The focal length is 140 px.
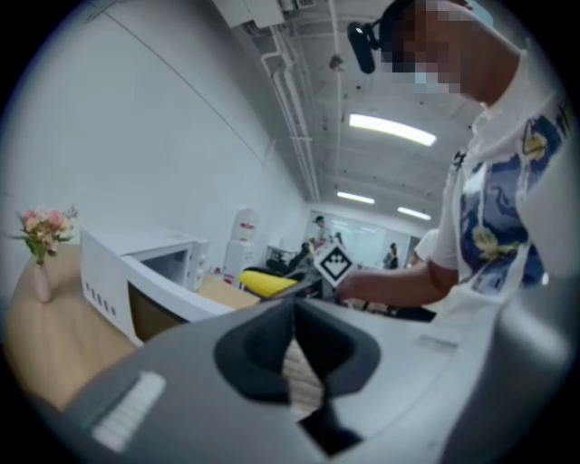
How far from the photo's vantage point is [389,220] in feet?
15.76

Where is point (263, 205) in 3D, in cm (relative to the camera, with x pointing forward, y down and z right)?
(254.1, -53.1, -53.0)

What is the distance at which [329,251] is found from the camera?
26.0 centimetres

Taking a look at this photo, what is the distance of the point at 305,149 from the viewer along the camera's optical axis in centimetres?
247.8

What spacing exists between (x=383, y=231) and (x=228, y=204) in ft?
17.91

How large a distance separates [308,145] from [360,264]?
14.170ft

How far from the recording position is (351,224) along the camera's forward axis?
5084 millimetres

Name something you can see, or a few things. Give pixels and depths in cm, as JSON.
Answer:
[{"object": "corn", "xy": [265, 283], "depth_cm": 28.9}]

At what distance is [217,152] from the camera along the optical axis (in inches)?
48.73

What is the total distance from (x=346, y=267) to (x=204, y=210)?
1.51m

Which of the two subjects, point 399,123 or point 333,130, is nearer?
point 399,123

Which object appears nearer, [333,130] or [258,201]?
[258,201]

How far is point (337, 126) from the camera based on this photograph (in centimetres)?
266.0

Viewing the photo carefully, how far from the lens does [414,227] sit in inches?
178.85

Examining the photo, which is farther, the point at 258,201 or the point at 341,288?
the point at 258,201

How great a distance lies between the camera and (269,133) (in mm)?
2045

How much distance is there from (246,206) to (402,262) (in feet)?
19.44

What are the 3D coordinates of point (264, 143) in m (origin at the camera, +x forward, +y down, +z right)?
(1.997, -1.479, -0.444)
